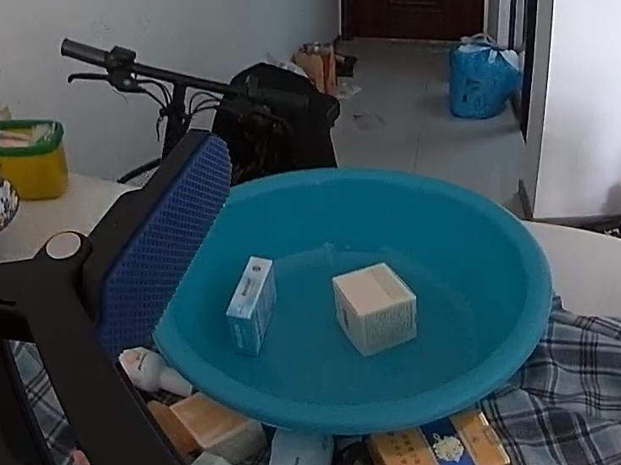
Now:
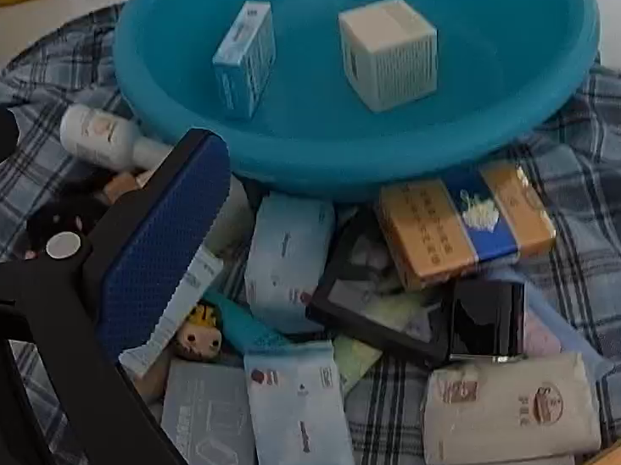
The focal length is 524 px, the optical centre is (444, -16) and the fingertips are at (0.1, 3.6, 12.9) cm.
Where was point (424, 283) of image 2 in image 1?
out of view
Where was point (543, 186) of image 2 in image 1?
[502, 421]
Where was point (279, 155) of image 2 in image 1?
[289, 412]
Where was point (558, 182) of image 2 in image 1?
[514, 418]
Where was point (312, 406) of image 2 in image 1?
out of view
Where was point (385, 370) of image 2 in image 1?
out of view
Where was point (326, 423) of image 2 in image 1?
out of view
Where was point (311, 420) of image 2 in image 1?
out of view
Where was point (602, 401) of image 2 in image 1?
out of view
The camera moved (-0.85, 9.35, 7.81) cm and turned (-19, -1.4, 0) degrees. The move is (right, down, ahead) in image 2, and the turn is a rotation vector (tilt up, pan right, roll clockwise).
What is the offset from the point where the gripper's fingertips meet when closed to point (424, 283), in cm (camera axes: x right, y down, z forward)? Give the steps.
In image 1: out of view, so can't triangulate
Depth by eye ≈ 21.8 cm
Right of the camera ≈ -0.9 cm
Down from the camera ≈ 14.1 cm
Offset = (right, down, depth) - fingertips = (-0.9, 14.1, 21.8) - (0.1, 3.6, 12.9) = (-1.0, 10.5, 8.9) cm
Between the fingers? no
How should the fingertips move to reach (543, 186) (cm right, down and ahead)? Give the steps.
In image 1: (502, 421)
Lens distortion: too large to triangulate
Depth by eye ≈ 30.2 cm
Right of the camera ≈ 6.1 cm
Down from the camera ≈ 12.5 cm
Offset = (right, down, depth) - fingertips = (6.1, 12.5, 30.2) - (0.1, 3.6, 12.9) = (6.0, 8.9, 17.3) cm
Between the fingers? no
